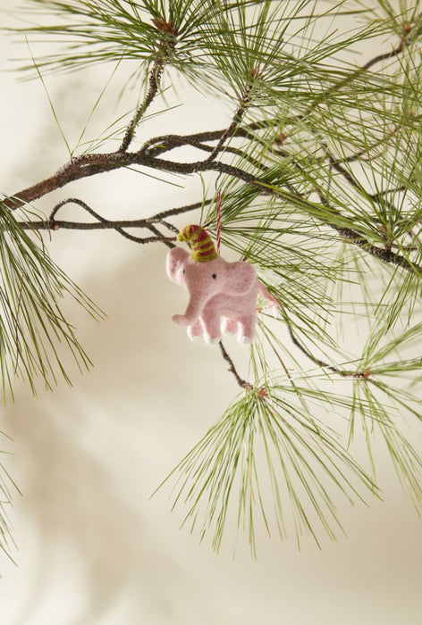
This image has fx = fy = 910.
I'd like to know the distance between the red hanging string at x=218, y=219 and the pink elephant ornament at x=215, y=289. approximately 5.9 centimetres
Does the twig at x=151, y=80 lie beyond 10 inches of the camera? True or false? true
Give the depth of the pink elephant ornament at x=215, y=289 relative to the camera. approximately 72.5 centimetres
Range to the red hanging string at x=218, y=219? approximately 73.7 centimetres
